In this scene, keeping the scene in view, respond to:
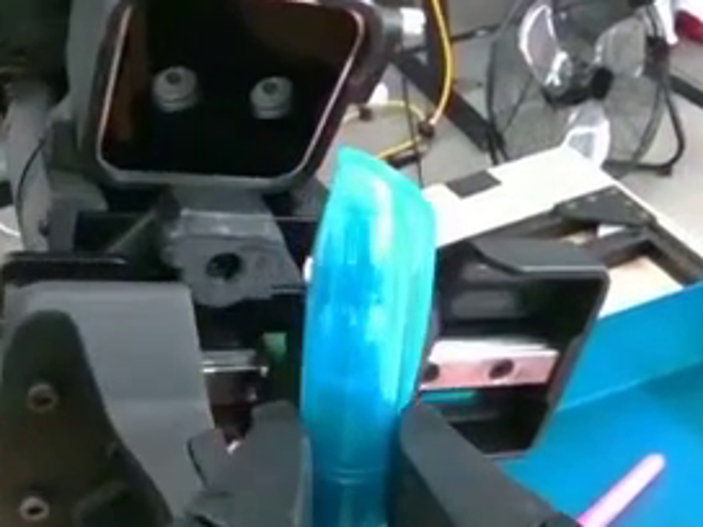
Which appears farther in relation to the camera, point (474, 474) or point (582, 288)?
point (582, 288)

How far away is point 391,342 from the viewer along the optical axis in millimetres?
97

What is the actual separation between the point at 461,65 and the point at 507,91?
2.660ft

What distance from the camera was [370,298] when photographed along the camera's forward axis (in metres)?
0.095

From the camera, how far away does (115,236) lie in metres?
0.166

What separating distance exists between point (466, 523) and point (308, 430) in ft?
0.095

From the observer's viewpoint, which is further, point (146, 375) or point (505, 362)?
point (505, 362)

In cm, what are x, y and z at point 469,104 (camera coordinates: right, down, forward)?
(35.4, -48.6, 264.8)

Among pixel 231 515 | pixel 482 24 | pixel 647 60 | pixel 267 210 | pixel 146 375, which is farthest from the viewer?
pixel 482 24

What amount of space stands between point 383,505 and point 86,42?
9.8 cm

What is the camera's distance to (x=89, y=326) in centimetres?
12.6

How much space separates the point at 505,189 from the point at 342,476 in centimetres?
73.2

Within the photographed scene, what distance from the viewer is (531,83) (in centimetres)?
204.5

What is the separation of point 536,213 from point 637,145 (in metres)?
1.641

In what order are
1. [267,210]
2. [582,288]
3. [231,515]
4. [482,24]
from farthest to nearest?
[482,24] > [582,288] > [267,210] > [231,515]

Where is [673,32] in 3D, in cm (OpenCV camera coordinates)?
(109.5, -79.1, 302.5)

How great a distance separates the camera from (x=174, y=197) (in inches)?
6.41

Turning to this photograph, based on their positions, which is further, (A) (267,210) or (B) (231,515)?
(A) (267,210)

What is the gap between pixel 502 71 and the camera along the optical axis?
6.700ft

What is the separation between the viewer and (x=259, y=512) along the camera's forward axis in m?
0.073

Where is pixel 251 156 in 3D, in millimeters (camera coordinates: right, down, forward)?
(-20, -21, 168)

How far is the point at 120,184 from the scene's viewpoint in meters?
0.162

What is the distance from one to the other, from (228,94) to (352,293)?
0.073 metres
